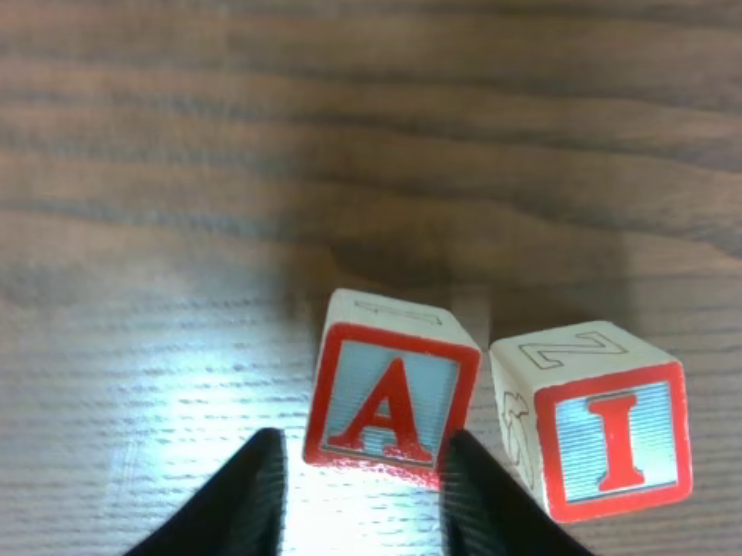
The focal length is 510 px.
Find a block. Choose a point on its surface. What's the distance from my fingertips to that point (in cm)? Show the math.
Where the fingertips would meet: pixel (354, 454), depth ≈ 9.5 cm
Block: pixel (590, 386), depth ≈ 9.6 cm
Ahead = object depth - fingertip depth = 9.6 - 9.5 = 0.1 cm
Right of the fingertips ≈ 4.5 cm
Down from the fingertips ≈ -1.3 cm
Distance = √(ahead² + right² + down²) = √(0.1² + 4.5² + (-1.3)²) = 4.7 cm
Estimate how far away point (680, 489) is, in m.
0.10
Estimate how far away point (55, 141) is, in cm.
11.5
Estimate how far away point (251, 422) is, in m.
0.13
